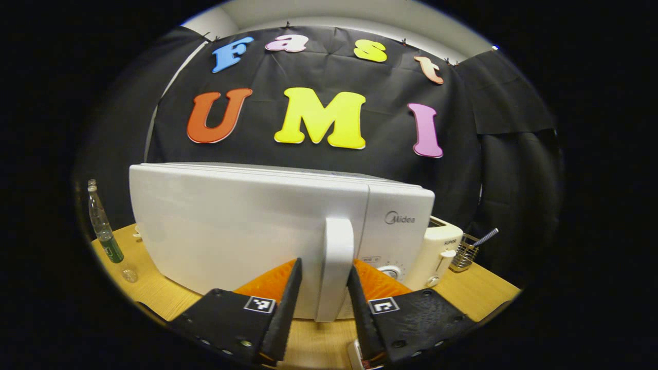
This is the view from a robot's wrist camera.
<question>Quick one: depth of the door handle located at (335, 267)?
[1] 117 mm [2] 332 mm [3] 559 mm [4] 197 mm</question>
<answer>1</answer>
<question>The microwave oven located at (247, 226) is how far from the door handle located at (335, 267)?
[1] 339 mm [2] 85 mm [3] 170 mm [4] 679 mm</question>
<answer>2</answer>
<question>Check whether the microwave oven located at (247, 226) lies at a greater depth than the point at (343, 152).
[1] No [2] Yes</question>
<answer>1</answer>
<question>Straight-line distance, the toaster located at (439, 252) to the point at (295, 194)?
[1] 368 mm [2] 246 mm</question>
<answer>2</answer>
